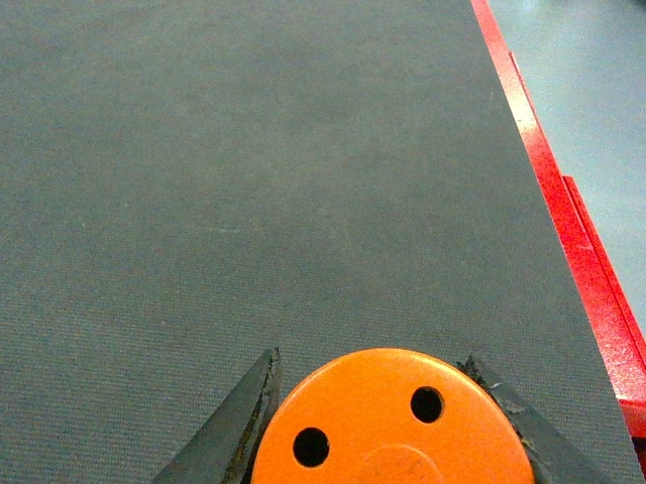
Input: How far apart are pixel (61, 194) and the orange cap @ (389, 425) in real space, point to point? Report lengths in centimeters.
Output: 36.7 cm
Input: How far does the camera sit from the orange cap @ (389, 425)? Report lengths in centimeters.
Output: 6.7 cm
Input: between pixel (426, 49) and pixel (396, 268) which is further from camera
Output: Pixel (426, 49)
Input: distance camera pixel (36, 191)
Report lengths in centimeters.
Output: 33.9 cm
Input: What distance separates pixel (396, 268) from pixel (532, 142)? Report lengths in centimeters.
Output: 24.8 cm
Input: For my depth test, please say which of pixel (532, 142) and pixel (361, 215) is the farther object.
Output: Pixel (532, 142)
Input: I'd like the distance from the camera to pixel (572, 273). Report lengths in centimeters.
Output: 31.0 cm
Input: How far into the scene is pixel (61, 194), counting from the camera? Report lengths in centimeters.
Output: 33.8 cm
